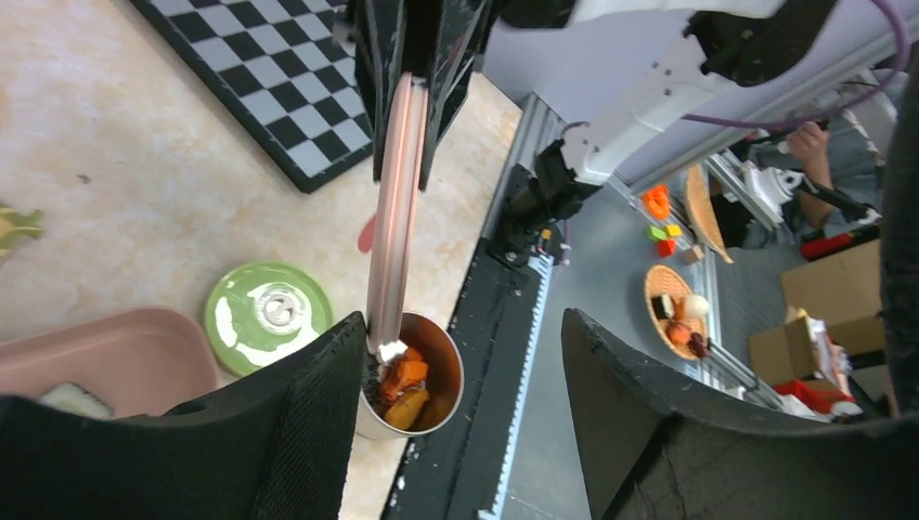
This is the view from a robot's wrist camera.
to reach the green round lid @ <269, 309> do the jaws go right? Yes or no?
no
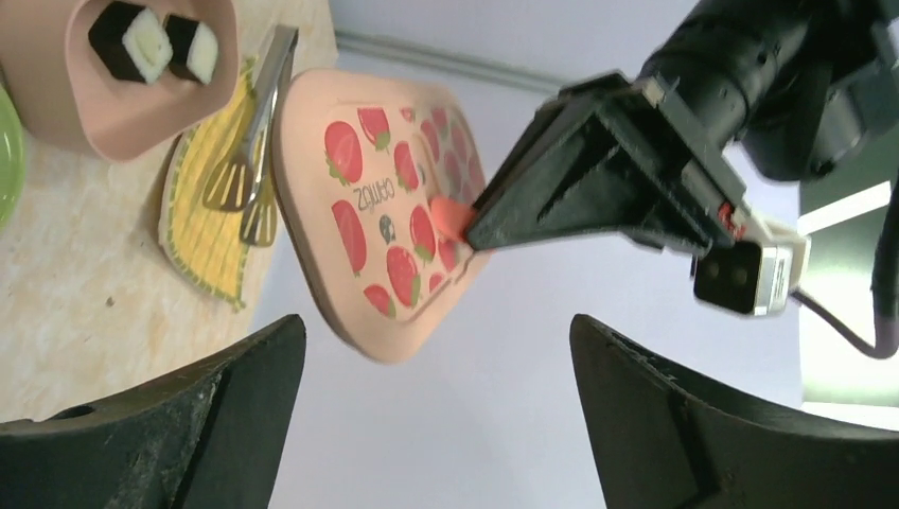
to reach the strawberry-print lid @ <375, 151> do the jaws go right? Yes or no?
no
